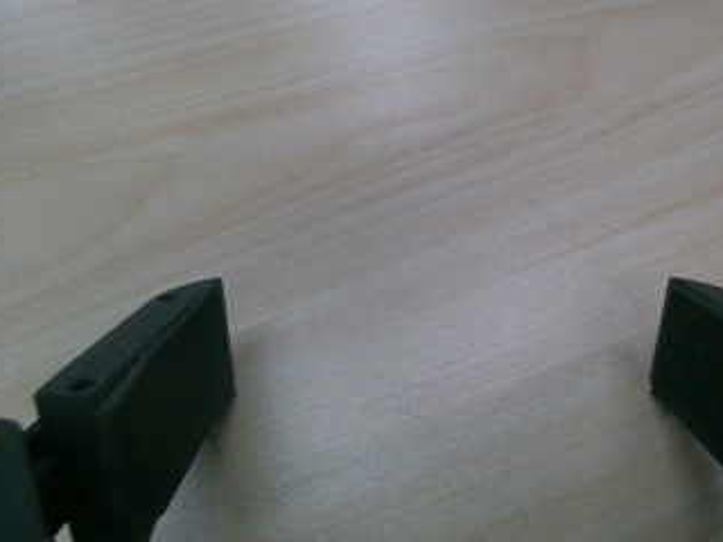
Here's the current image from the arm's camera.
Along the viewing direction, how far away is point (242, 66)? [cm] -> Roughly 15.1 centimetres.
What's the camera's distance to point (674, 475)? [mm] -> Close to 94 millimetres.
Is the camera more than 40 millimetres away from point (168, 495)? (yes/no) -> yes
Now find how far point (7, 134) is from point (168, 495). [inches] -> That's roughly 4.8 inches.
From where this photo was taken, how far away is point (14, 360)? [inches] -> Approximately 4.4 inches.
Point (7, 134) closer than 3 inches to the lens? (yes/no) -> no
